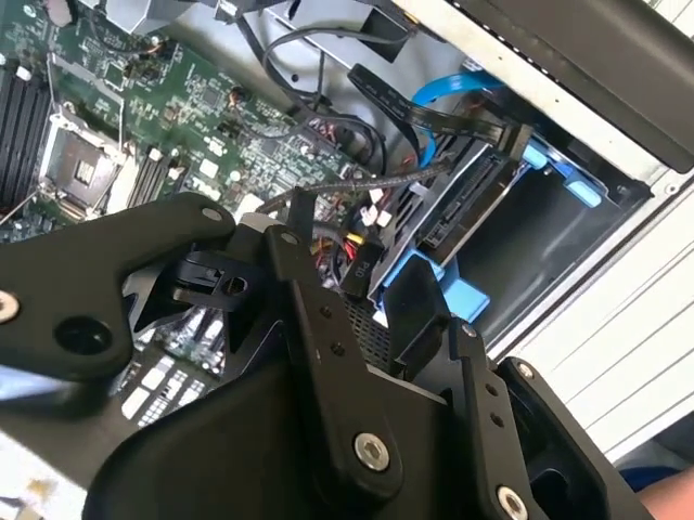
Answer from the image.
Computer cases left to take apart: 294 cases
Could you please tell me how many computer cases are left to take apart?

294 cases

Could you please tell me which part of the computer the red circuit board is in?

The large circuit board is actually green, and it lies in the upper left of the view inside the open case.

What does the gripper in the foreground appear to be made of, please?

It appears to be made of black plastic or black-coated metal, held together with metal screws.

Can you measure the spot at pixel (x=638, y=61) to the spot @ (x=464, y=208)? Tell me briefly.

Estimated: 8.8 centimetres.

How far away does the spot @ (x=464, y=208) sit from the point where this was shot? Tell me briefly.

I'd estimate 21.0 centimetres.

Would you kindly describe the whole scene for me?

The view looks down past a black mechanical gripper into an opened computer case. Inside are a circuit board, a tangle of cables and some bright blue parts near a drive bay. A ribbed white surface is visible to the right, with a bit of someone's skin at the lower right corner.

